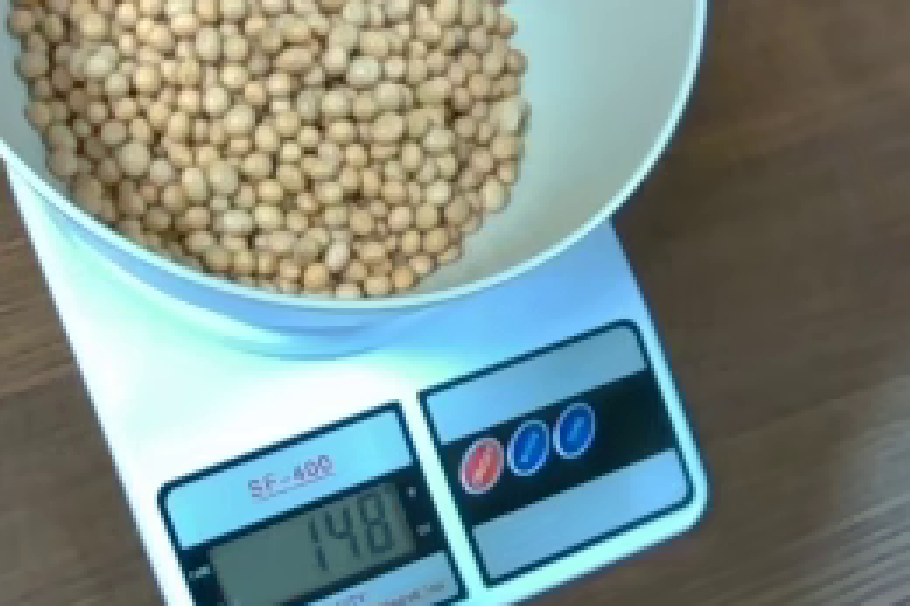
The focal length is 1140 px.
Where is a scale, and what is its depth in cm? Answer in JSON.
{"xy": [386, 485], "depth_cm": 29.9}
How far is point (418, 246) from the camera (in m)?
0.278
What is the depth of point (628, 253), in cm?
34.6
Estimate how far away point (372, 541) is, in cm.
29.9
